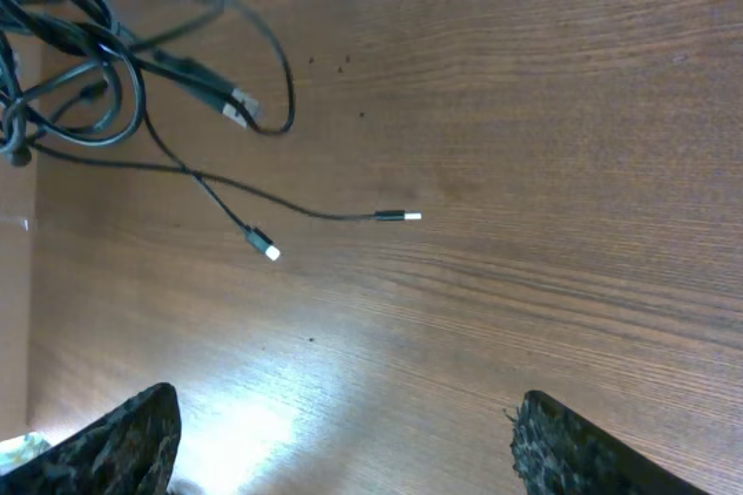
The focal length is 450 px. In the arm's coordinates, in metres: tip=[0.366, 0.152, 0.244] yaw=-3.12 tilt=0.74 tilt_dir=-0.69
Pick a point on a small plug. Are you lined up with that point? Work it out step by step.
Small plug: pixel (260, 241)
Going straight down, the gripper lands at: (565, 307)
Gap right in the image ≈ -0.294 m
Gap up in the image ≈ 0.051 m
Image right, in the arm's axes = (cos(yaw), sin(yaw)) = (cos(-3.12), sin(-3.12)) = (-1.000, -0.022)
Image up, in the arm's axes = (-sin(yaw), cos(yaw)) = (0.022, -1.000)
Move = gap right × image right + gap up × image up = -0.294 × (-1.000, -0.022) + 0.051 × (0.022, -1.000) = (0.295, -0.045) m
New position = tip + move = (0.366, 0.152) + (0.295, -0.045) = (0.661, 0.107) m
Distance to move = √(0.295² + (-0.045)²) = 0.298 m
Lined up (within 0.02 m)? 0.298 ≥ 0.02, so no
